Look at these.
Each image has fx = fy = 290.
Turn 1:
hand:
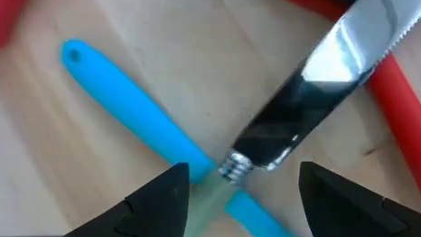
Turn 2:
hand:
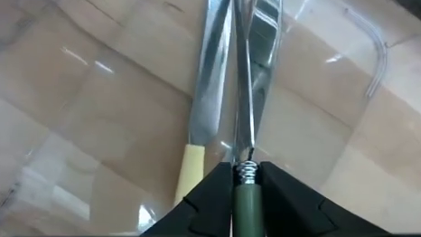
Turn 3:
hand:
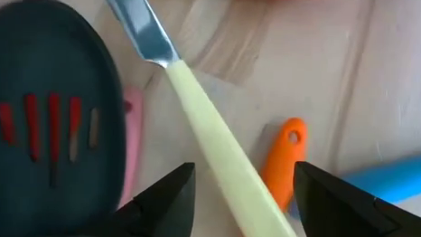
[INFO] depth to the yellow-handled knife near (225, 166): 5.0 inches
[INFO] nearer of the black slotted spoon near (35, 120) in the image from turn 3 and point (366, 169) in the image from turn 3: The black slotted spoon near (35, 120) in the image from turn 3
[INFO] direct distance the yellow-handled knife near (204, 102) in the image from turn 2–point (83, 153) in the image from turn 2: 2.8 inches
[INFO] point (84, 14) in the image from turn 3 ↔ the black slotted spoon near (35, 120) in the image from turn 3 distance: 2.5 inches
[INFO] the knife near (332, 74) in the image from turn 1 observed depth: 3.5 inches
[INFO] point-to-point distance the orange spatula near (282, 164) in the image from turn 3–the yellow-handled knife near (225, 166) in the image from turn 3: 1.4 inches
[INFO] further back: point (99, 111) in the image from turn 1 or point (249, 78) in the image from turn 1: Point (99, 111) in the image from turn 1
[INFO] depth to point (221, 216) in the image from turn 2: 2.7 inches
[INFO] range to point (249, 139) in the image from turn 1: 3.9 inches
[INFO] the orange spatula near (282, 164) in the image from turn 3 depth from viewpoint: 5.7 inches
